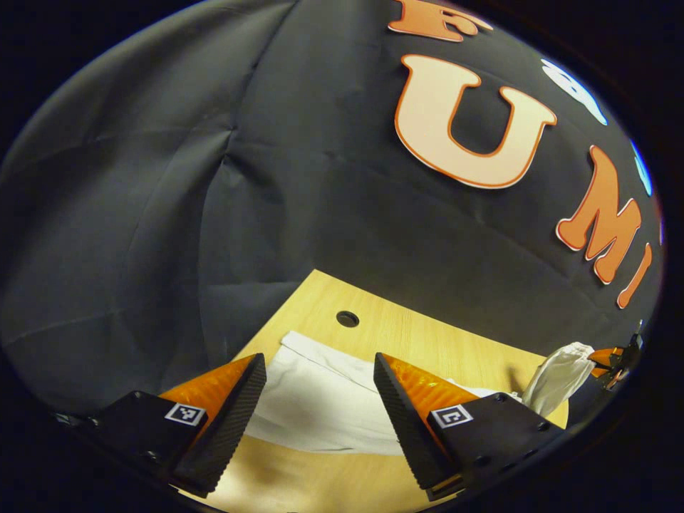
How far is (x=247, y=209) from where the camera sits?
0.343m

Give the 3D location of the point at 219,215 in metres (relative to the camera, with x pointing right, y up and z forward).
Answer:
(-0.202, 0.079, 0.336)

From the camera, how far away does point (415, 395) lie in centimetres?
8.6

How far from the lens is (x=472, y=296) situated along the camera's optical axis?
0.338 meters

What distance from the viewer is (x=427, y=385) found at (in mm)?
94

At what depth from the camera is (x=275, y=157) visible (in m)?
0.297

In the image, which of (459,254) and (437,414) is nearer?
(437,414)

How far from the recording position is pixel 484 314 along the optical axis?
1.139 feet

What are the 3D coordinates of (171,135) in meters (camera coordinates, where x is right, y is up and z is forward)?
(-0.248, 0.211, 0.222)

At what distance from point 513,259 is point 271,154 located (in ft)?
1.316

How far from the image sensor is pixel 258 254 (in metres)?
0.406

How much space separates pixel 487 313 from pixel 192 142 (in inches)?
22.88

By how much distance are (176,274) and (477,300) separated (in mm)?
558

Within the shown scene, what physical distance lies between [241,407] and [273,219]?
1.094ft

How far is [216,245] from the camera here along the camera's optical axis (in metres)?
0.369

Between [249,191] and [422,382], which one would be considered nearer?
[422,382]

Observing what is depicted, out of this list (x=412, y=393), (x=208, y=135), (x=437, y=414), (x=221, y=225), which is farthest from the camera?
(x=221, y=225)

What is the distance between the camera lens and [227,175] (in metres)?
0.300

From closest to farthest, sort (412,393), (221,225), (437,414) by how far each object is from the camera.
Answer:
1. (437,414)
2. (412,393)
3. (221,225)

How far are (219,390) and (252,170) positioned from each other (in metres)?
0.328

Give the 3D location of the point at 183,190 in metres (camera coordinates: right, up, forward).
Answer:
(-0.251, 0.123, 0.287)

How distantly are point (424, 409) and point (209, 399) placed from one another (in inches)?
3.76

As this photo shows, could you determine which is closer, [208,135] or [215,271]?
[208,135]
